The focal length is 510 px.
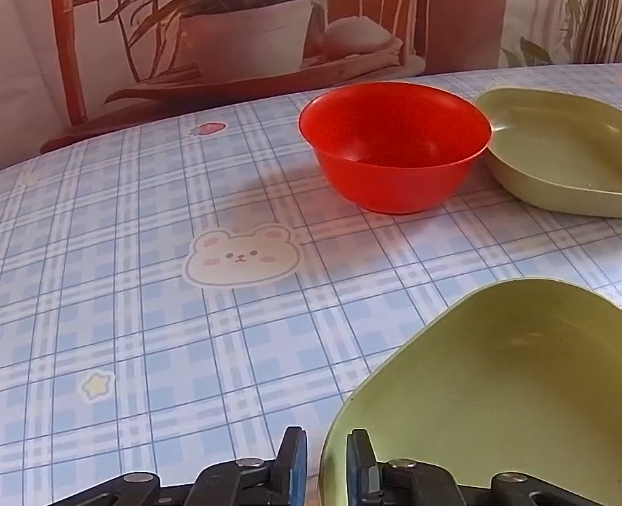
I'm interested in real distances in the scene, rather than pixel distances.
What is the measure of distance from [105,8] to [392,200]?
0.337 meters

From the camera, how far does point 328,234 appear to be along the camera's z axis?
10.81 inches

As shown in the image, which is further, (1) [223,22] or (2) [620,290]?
(1) [223,22]

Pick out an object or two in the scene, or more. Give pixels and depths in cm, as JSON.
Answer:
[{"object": "green plate", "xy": [535, 403], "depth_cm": 18.3}, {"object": "table", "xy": [94, 267], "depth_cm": 27.0}]

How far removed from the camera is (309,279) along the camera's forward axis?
24.9 centimetres

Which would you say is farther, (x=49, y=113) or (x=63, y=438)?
(x=49, y=113)

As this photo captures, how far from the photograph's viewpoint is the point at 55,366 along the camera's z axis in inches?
8.63

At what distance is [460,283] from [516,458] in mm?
96

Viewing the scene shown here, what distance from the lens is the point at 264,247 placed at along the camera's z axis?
0.270 m

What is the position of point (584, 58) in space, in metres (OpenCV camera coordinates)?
(0.371, -0.281, 0.592)

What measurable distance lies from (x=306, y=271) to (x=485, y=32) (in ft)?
1.476

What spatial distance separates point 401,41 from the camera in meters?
0.527

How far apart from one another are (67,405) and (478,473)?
176 millimetres

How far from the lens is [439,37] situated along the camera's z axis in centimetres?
53.5

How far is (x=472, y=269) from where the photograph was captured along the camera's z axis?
0.249m

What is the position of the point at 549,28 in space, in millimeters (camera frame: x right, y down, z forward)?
(296, -296, 552)

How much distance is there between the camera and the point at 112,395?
0.674ft

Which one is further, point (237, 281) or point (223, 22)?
point (223, 22)
